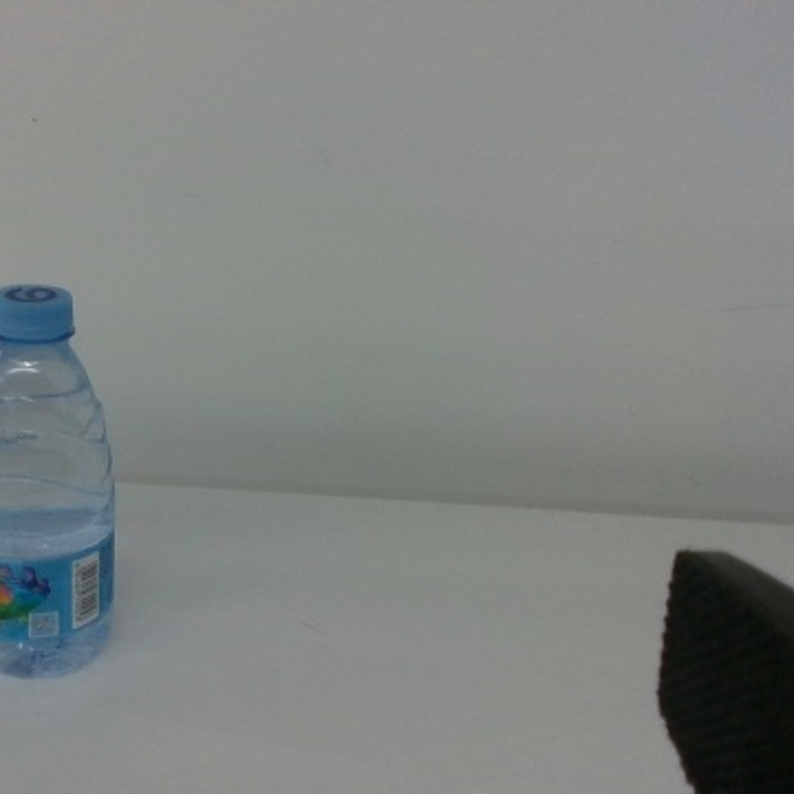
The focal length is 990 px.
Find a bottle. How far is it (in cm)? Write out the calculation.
Location: (36, 459)
Endpoints: (35, 285), (35, 676)
Size in the image = 676 - 285 = 391 px
True size ≈ 16.7 cm
Distance from the camera = focal length * true size / size in the image = 990 * 16.7 / 391 = 42.3 cm
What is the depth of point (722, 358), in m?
0.654
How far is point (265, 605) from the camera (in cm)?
50.4
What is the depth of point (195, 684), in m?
0.439
